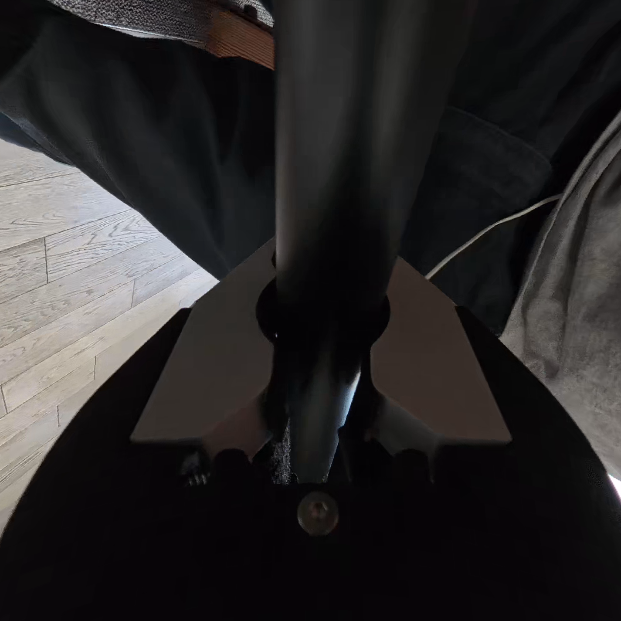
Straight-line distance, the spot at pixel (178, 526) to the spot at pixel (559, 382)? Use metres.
0.260 m
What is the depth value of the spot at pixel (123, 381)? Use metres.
0.079 m
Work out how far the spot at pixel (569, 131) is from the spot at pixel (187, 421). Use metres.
0.284 m
